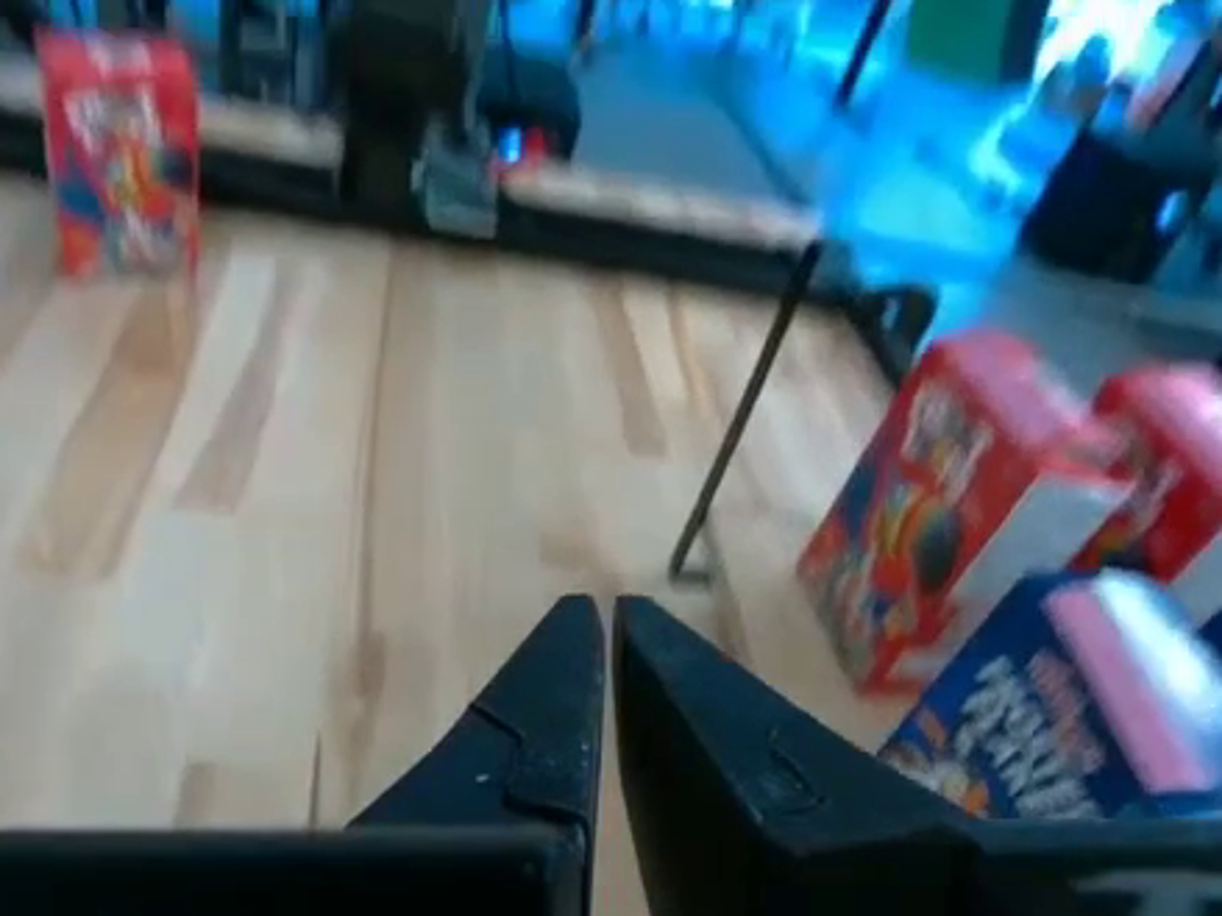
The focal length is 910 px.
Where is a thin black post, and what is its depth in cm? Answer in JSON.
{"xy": [794, 296], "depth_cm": 35.2}
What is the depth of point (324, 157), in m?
0.71
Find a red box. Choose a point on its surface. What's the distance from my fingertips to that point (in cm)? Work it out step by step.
Where the fingertips would meet: pixel (627, 644), depth ~ 10.9 cm
Red box: pixel (118, 79), depth ~ 45.1 cm
Ahead = object depth - fingertip depth = 45.1 - 10.9 = 34.2 cm
Right of the fingertips ~ -22.2 cm
Down from the fingertips ~ -22.5 cm
Straight-line distance = sqrt(ahead**2 + right**2 + down**2) = sqrt(34.2**2 + (-22.2)**2 + (-22.5)**2) = 46.6 cm
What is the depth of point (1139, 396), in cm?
32.6
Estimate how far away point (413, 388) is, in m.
0.51
